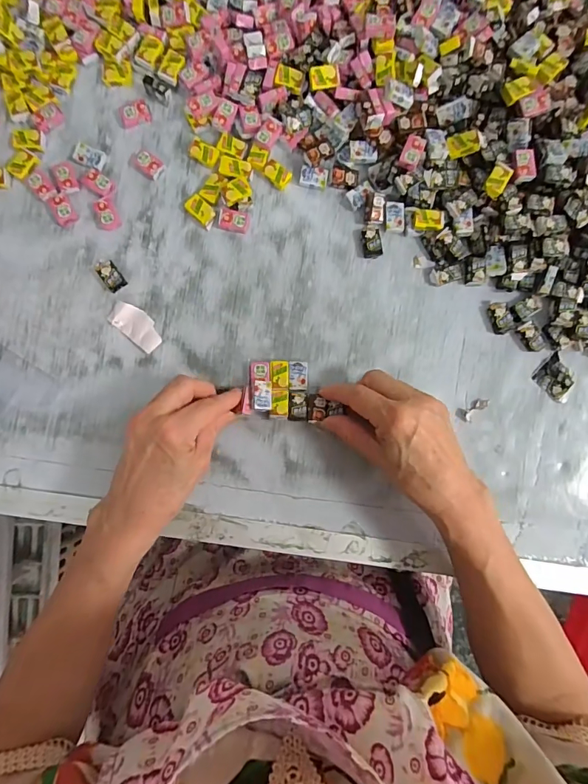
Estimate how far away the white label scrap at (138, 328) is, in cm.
39.2
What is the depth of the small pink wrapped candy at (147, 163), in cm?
39.9
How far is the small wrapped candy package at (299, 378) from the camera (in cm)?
39.1
